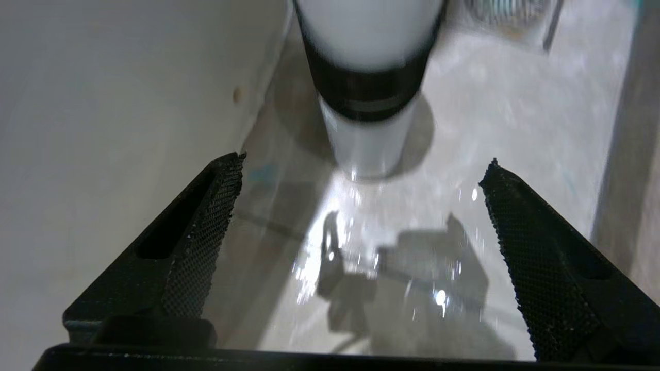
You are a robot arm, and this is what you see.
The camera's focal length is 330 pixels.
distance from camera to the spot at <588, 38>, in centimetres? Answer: 32.2
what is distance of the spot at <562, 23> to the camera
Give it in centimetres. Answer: 32.9
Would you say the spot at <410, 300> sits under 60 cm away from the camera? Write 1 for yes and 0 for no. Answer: 1
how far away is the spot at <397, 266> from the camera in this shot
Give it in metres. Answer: 0.298
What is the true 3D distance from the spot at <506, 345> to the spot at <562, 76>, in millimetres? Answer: 257
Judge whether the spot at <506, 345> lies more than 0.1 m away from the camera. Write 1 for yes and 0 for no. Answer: 1
